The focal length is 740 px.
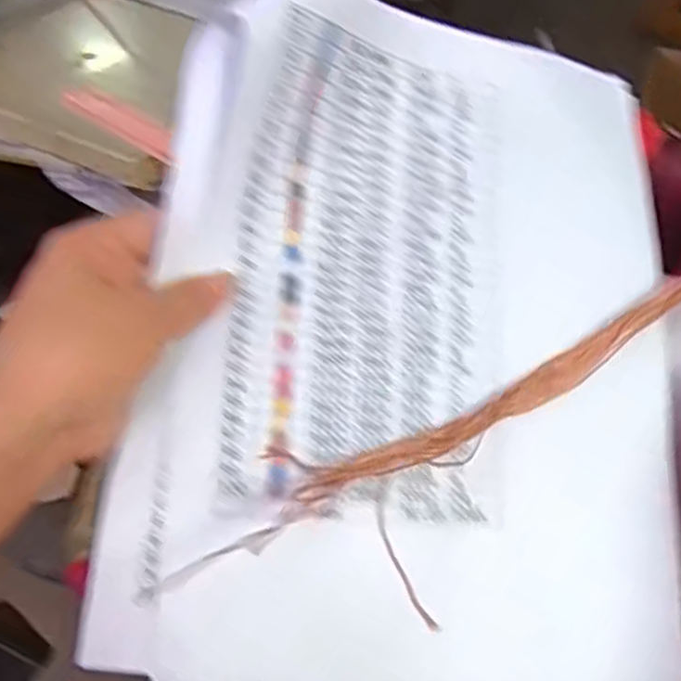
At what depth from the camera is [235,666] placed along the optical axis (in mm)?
272

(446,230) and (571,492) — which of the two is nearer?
(571,492)

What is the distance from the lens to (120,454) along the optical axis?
0.977ft

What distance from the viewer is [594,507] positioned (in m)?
0.293

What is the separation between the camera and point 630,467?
0.299m

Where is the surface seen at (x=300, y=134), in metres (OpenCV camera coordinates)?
(-0.015, -0.086, 0.338)

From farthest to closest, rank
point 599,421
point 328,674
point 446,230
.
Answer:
point 446,230
point 599,421
point 328,674

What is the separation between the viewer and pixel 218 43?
1.042ft

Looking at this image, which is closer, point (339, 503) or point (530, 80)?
point (339, 503)

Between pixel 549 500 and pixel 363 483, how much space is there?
0.079 m

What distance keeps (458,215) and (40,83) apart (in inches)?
50.35

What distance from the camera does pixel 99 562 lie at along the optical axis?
28.2 centimetres

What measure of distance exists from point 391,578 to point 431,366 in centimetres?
9.2

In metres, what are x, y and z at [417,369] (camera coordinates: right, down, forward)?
(0.034, 0.014, 0.315)

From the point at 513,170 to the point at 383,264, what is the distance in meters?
0.080

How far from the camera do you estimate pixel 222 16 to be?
317 millimetres

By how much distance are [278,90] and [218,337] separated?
0.104 meters

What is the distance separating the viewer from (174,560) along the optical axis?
285 millimetres

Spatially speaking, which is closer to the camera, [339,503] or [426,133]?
[339,503]

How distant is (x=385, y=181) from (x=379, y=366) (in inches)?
3.54

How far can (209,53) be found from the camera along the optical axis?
318 mm

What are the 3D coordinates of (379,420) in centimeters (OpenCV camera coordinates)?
(1.7, 3.4, 30.5)

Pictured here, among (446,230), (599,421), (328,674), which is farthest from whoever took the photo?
(446,230)
